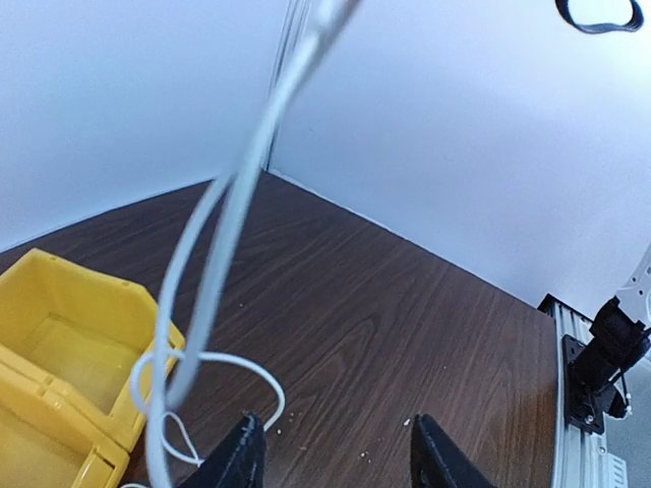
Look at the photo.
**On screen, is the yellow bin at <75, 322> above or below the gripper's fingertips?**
Above

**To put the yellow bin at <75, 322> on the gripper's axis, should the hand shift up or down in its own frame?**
Down

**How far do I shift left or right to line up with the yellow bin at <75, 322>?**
Left: 26.9 cm

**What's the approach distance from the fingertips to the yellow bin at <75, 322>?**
~15.9 cm

